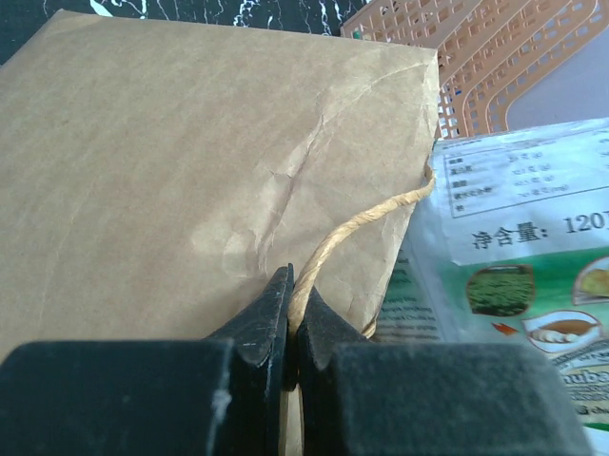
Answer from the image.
Which is nearer in depth, the spot at column 495, row 73 or the paper bag located at column 191, row 171?
Answer: The paper bag located at column 191, row 171.
Which is nearer in depth, the spot at column 259, row 112 or the spot at column 27, row 32?
Answer: The spot at column 259, row 112.
Which is nearer in depth, the spot at column 579, row 90 or the spot at column 327, row 331?
Answer: The spot at column 327, row 331.
How far away from the viewer does the spot at column 116, row 206 sit? Use cm.
Answer: 17.2 cm.
How far from the spot at column 115, row 241 is the paper bag located at column 191, row 171? Use cm.
Answer: 4.6 cm.
Please report the distance between the lens and the spot at column 115, row 241. Use cm.
Answer: 16.3 cm.
Give an estimate of the distance between the spot at column 495, row 73 and the spot at column 259, row 112. Use cm.
Answer: 62.6 cm.
